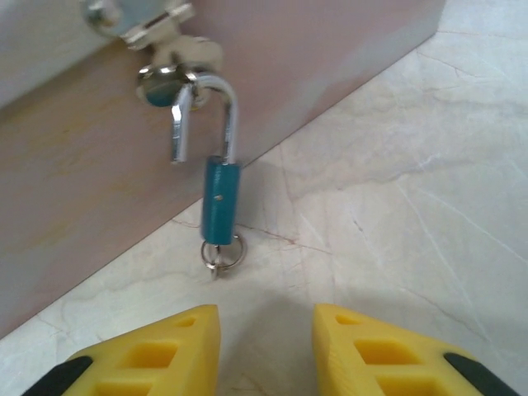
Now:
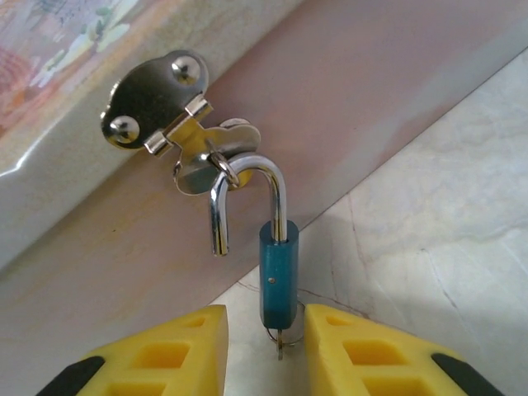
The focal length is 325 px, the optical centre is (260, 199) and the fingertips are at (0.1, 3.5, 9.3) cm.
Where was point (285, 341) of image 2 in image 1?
[221, 265]
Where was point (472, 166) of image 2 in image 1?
[378, 127]
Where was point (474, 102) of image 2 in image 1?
[383, 80]
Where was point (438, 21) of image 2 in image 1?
out of view
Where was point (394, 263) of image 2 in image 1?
[316, 200]
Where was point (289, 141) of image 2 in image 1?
[241, 77]
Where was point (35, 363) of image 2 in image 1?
out of view
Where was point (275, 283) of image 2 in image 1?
[222, 200]
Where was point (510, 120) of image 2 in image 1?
[406, 96]
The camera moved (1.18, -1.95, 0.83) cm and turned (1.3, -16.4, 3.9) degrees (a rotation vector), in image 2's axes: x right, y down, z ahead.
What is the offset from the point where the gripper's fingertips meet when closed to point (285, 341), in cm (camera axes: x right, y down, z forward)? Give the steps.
Match in image 1: (221, 265)
Lens distortion: small
Without the rotation = (221, 265) rotated by (-1.3, 16.4, -3.9) degrees = (320, 273)
Disparity in y = 273 - 341 = -68 px
Pixels from centre = 273 - 199 = 74 px
Depth = (focal length · move down - pixels from centre · move ahead) / disparity = (325 · (-1.95) - 74 · 0.83) / (-68) = (-633.75 - 61.42) / (-68) = -695.17 / (-68) = 10.2 cm
Right of the camera = (x - centre x) · depth / focal length = (285 - 260) · 10.2 / 325 = 0.8 cm
Down from the camera = (y - centre y) · depth / focal length = (341 - 199) · 10.2 / 325 = 4.5 cm
Offset = (right, down, depth) - fingertips = (0.8, 4.5, 10.2) - (0.1, 3.5, 9.3) = (0.7, 1.0, 0.9) cm
Between the fingers? maybe
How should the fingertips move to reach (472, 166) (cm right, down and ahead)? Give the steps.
Match in image 1: (378, 127)
Lens distortion: small
Without the rotation = (378, 127) rotated by (-1.3, 16.4, -3.9) degrees = (492, 111)
Disparity in y = 111 - 166 = -55 px
Pixels from centre = 111 - 199 = -88 px
Depth = (focal length · move down - pixels from centre · move ahead) / disparity = (325 · (-1.95) - (-88) · 0.83) / (-55) = (-633.75 - (-73.04)) / (-55) = -560.71 / (-55) = 10.2 cm
Right of the camera = (x - centre x) · depth / focal length = (472 - 260) · 10.2 / 325 = 6.7 cm
Down from the camera = (y - centre y) · depth / focal length = (166 - 199) · 10.2 / 325 = -1.0 cm
Offset = (right, down, depth) - fingertips = (6.7, -1.0, 10.2) - (0.1, 3.5, 9.3) = (6.6, -4.5, 0.9) cm
Between the fingers? no
